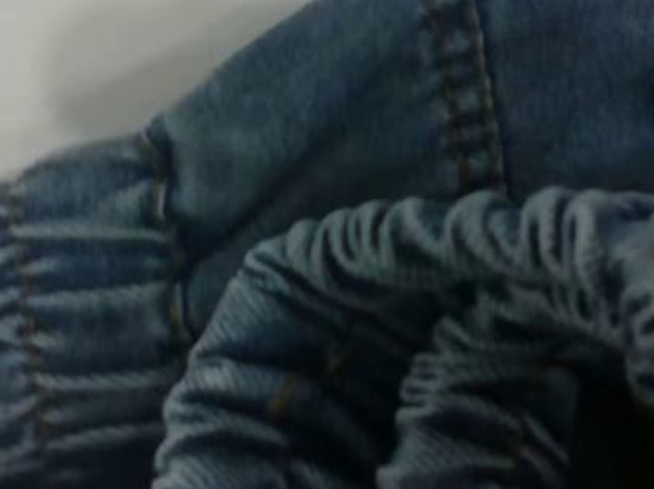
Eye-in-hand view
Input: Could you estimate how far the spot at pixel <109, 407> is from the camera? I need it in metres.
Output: Estimated at 0.155 metres.
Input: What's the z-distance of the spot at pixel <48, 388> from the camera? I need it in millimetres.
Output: Estimated at 153 millimetres.
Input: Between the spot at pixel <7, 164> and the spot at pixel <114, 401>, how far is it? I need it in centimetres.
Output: Just about 4.7 centimetres.
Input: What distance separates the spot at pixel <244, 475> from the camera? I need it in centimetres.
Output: The spot at pixel <244, 475> sits about 13.9 centimetres away.
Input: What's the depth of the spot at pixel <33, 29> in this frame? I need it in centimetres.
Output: It's 16.9 centimetres away.
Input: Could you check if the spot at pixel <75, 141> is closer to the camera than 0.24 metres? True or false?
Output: True
